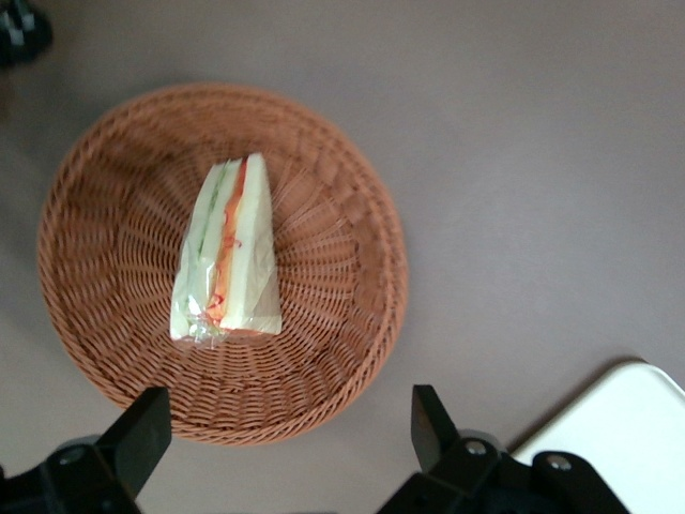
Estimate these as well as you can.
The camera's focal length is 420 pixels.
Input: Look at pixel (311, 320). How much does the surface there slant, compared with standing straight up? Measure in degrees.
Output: 79
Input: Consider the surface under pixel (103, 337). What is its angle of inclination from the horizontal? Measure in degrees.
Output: 59
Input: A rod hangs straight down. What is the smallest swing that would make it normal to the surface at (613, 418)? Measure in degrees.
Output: 0
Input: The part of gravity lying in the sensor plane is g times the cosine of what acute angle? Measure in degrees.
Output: 79
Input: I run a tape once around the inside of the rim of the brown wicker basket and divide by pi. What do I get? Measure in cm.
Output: 28
